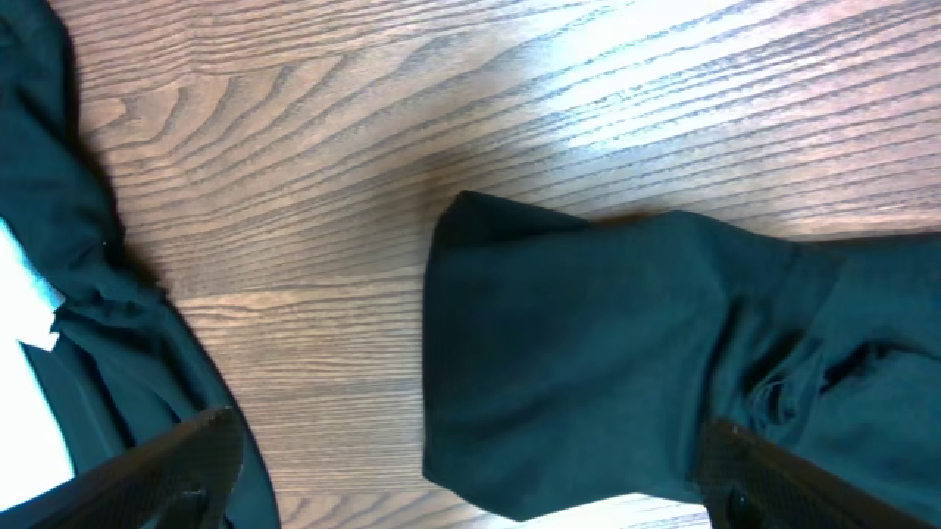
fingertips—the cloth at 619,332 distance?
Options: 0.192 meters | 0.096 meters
0.192 meters
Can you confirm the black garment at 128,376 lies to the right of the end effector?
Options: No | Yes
No
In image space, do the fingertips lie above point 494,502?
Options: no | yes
yes
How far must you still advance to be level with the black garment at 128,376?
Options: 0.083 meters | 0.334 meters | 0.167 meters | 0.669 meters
0.167 meters
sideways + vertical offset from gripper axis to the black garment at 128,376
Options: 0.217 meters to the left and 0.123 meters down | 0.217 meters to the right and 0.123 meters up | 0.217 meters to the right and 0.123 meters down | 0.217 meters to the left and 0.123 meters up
0.217 meters to the left and 0.123 meters down
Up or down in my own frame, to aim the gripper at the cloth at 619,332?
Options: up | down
down
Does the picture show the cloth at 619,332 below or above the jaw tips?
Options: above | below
above
